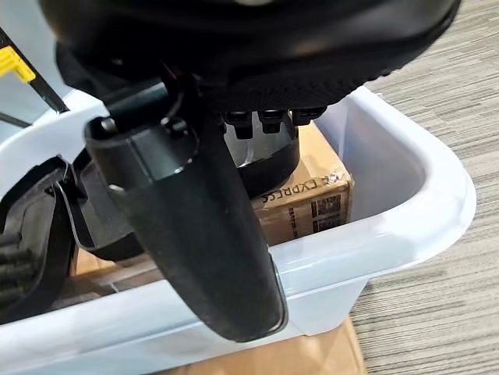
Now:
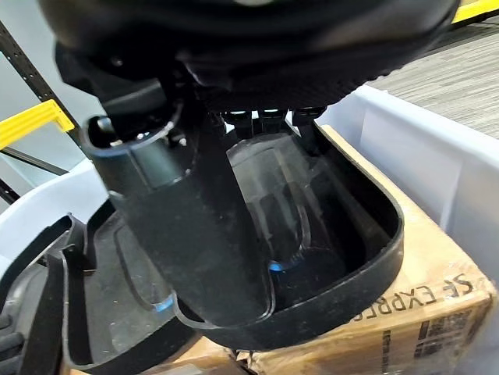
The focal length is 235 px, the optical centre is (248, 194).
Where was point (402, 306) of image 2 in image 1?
[298, 190]
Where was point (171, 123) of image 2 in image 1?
moved
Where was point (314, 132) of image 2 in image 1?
hidden
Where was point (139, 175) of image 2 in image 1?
on the gripper
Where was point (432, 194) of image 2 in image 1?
[333, 127]
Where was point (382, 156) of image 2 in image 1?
hidden
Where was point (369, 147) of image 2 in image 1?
hidden
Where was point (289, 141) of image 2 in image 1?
hidden
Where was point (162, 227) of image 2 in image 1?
on the gripper
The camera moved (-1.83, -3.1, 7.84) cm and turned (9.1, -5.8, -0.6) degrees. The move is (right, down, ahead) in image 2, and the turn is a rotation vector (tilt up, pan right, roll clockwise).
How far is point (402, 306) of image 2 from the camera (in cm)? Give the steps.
Same point in image 1: (298, 190)
Lens distortion: small
Corrected for the turn = (298, 190) rotated by (-9.1, 5.8, 0.6) degrees = (324, 229)
Shift in x = 324 - 402 = -78 px
Pixels from centre = 324 - 248 = 76 px
Depth = (focal length * move right - pixels from centre * move ahead) / shift = (235 * (-1.83) - 76 * 7.84) / (-78) = (-430.05 - 595.84) / (-78) = -1025.89 / (-78) = 13.2 cm
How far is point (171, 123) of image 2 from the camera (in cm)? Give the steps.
Same point in image 1: it moved, so can't triangulate
Estimated depth ~ 5.5 cm
